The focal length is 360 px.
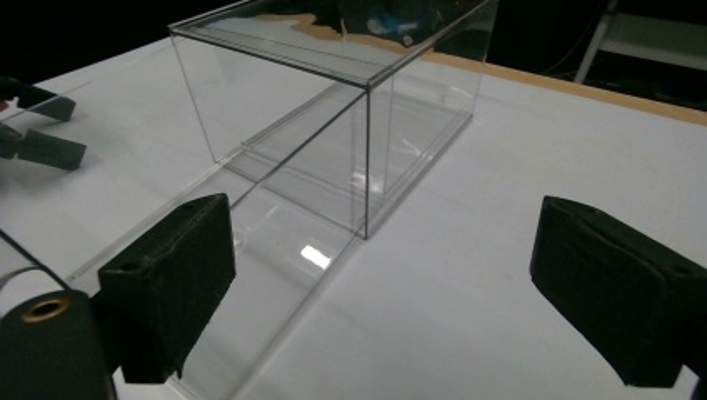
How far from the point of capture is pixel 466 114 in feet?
1.069

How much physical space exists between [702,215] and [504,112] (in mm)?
172

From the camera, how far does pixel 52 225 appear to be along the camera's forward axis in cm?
26.4

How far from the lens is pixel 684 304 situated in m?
0.060

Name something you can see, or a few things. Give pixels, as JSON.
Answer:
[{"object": "box", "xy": [334, 107]}]

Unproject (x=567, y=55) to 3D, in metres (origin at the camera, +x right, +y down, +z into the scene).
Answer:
(1.017, -0.681, 1.703)

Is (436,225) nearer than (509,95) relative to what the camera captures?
Yes

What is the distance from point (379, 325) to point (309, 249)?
69 mm

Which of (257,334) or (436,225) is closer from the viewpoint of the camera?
(257,334)

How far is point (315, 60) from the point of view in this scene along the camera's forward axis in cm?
19.1

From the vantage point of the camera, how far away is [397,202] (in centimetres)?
26.5

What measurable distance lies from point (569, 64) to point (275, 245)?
196.3cm

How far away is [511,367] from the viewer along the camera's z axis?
7.25 inches

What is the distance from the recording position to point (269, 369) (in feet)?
0.606

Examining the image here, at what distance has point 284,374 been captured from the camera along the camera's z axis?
183 mm

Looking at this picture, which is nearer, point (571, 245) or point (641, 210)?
point (571, 245)

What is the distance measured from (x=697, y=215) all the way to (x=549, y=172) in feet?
0.326

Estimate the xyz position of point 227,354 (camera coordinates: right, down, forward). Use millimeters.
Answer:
(-66, 82, 191)
